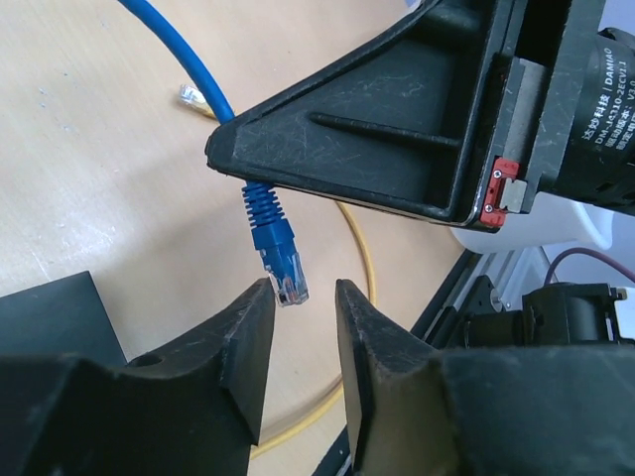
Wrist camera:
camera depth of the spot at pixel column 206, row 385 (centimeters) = 6.0
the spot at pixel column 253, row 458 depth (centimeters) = 9.7
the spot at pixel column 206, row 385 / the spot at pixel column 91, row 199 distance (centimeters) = 20.1
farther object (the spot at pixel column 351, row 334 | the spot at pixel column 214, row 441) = spot at pixel column 351, row 334
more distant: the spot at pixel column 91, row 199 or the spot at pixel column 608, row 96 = spot at pixel column 91, row 199
